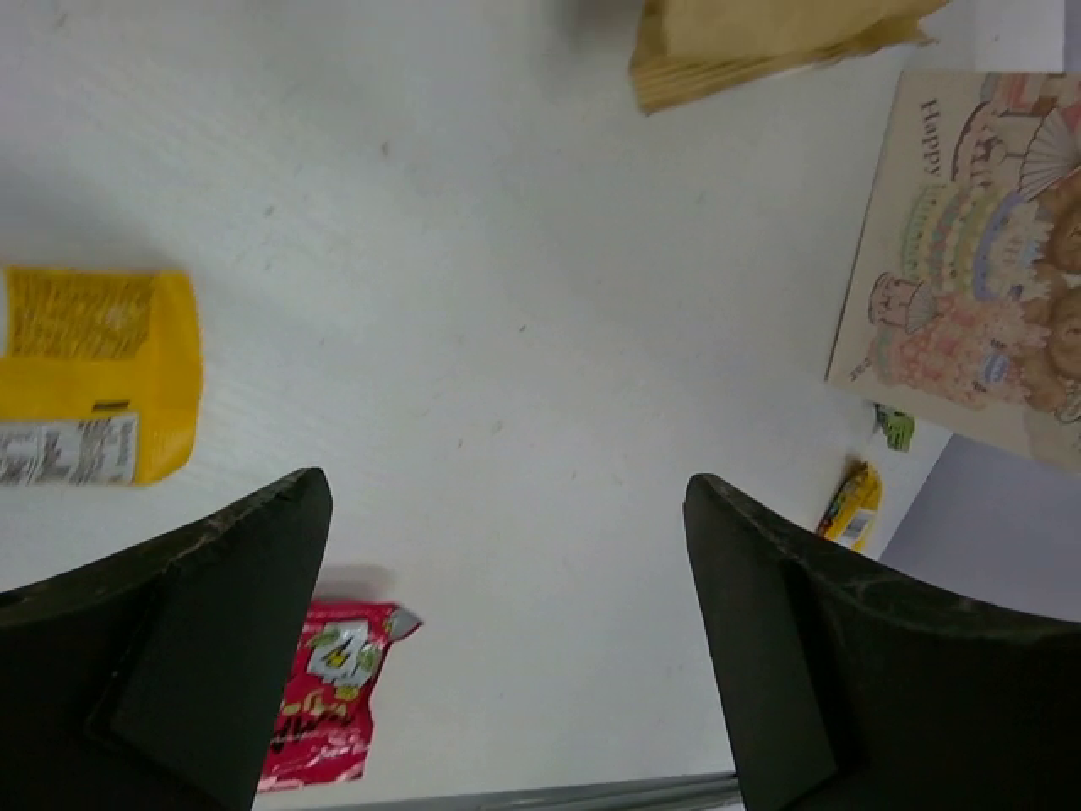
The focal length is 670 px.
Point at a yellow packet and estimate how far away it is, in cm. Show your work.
Pixel: (98, 353)
Edges: (100, 272), (100, 482)
Size in the image = 482 - 272 = 210 px
True size ~ 5.8 cm
Distance from the camera = focal length * true size / size in the image = 670 * 5.8 / 210 = 18.5 cm
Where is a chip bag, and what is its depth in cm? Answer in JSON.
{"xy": [325, 727], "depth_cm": 28.8}
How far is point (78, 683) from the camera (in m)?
0.068
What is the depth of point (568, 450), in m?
0.332
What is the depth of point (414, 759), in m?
0.350
